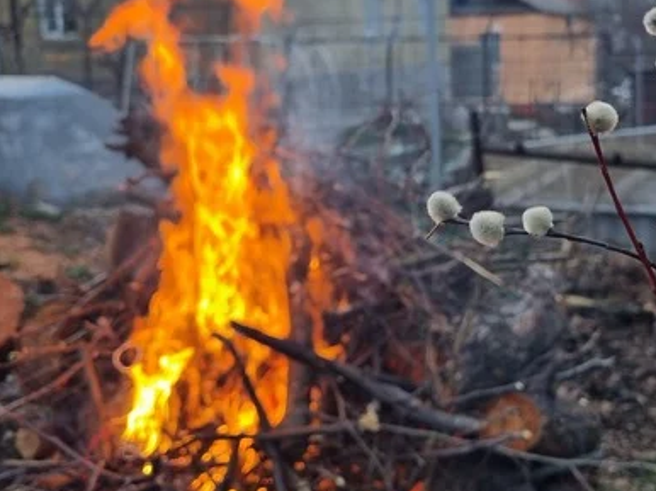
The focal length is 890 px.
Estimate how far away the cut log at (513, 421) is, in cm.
283.6
